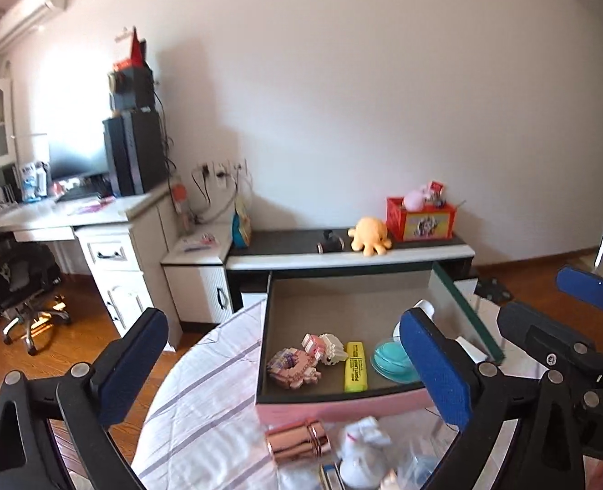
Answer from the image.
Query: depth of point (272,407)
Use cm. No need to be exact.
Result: Maybe 23 cm.
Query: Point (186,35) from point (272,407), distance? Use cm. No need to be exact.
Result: It comes to 153 cm.
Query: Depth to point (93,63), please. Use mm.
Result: The depth is 1007 mm.
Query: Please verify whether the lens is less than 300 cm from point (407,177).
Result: yep
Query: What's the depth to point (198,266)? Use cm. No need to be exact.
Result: The camera is 113 cm from point (198,266).
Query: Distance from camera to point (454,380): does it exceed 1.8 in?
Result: yep
